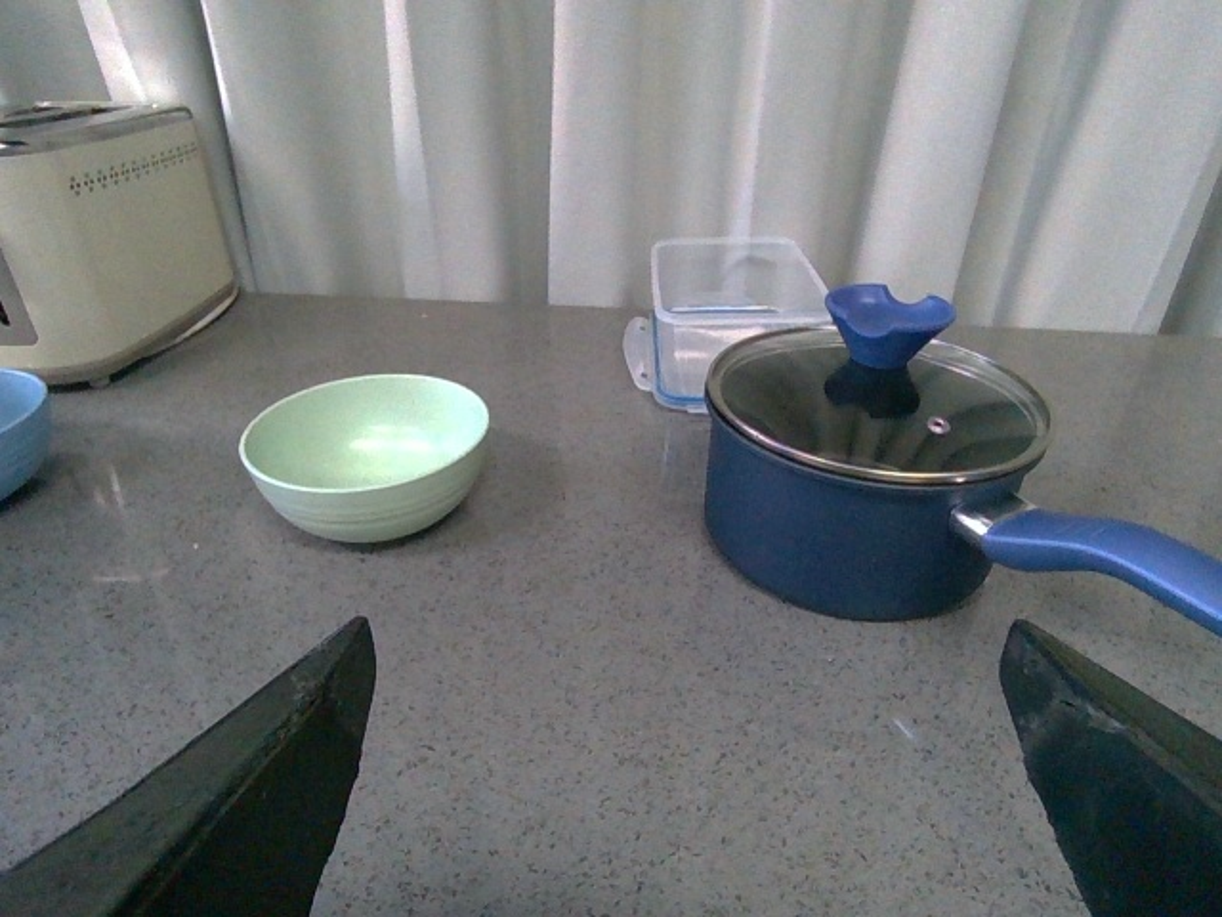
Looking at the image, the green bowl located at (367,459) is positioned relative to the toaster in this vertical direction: down.
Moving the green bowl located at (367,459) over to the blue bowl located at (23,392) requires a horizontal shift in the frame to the left.
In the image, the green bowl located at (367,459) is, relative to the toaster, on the right.
